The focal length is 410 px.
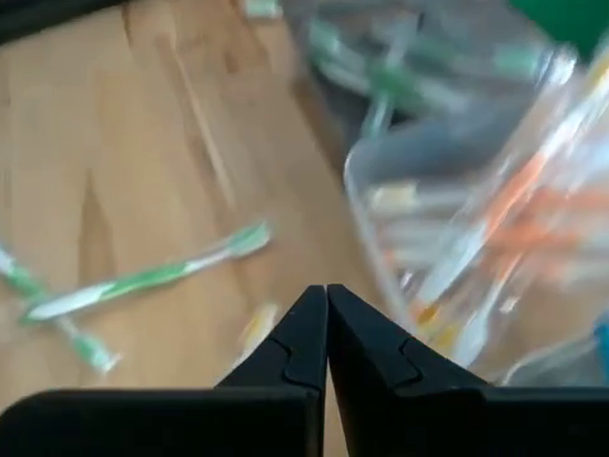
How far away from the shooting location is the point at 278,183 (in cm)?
32.8

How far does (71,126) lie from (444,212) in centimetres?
34.6

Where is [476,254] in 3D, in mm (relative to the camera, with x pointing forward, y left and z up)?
(231, -96, -14)

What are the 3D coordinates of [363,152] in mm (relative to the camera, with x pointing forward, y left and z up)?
(240, -34, 44)

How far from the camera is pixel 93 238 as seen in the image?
31.8 centimetres

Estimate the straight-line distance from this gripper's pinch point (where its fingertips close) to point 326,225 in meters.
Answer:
0.196

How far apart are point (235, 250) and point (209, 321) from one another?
53mm

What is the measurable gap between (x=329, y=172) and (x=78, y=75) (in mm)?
296

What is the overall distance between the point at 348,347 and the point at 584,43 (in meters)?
0.405

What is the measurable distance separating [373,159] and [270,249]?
3.99 inches

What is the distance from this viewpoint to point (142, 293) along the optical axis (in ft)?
0.954

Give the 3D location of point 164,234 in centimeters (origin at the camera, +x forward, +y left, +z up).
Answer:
(31.4, 10.9, -0.4)

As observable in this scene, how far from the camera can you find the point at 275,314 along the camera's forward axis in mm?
275

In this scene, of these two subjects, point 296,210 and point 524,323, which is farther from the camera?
point 296,210

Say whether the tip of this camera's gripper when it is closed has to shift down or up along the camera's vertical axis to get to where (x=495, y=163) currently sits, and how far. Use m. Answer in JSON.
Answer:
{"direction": "up", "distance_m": 0.057}

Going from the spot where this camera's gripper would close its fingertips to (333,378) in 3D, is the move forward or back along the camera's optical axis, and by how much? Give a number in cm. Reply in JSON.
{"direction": "back", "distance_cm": 1.9}

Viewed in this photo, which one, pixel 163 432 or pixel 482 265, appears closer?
pixel 163 432

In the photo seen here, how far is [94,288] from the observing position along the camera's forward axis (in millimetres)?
290

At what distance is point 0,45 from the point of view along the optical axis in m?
0.457

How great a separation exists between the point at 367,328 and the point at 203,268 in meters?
0.236

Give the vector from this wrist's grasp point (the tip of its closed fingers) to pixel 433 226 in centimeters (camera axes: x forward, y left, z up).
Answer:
(14.2, -7.1, 2.0)

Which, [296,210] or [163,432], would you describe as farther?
[296,210]

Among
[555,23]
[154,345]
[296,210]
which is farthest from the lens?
[555,23]

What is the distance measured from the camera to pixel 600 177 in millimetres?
227

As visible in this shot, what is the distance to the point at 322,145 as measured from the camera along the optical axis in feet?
1.122

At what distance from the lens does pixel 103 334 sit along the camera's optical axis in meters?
0.278

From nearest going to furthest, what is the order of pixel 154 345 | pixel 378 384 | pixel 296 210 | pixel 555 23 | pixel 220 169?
pixel 378 384
pixel 154 345
pixel 296 210
pixel 220 169
pixel 555 23
